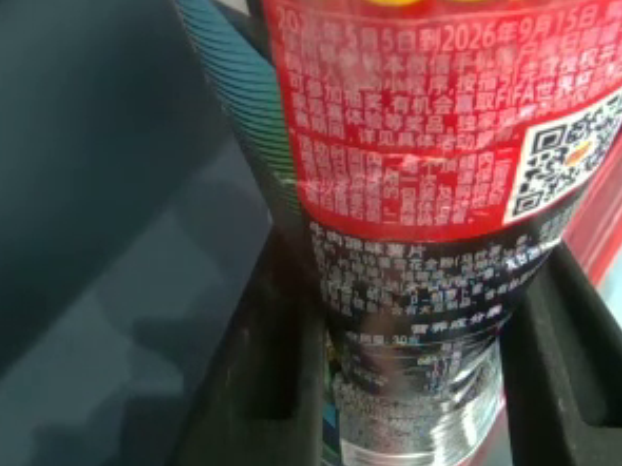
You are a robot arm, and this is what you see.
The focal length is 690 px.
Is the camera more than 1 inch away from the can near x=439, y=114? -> Yes.
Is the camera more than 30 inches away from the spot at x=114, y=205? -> No.
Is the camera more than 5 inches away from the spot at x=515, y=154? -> No.
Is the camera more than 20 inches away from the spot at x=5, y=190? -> No.
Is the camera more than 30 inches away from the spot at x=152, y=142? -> No.
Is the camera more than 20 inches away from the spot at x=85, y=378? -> No.
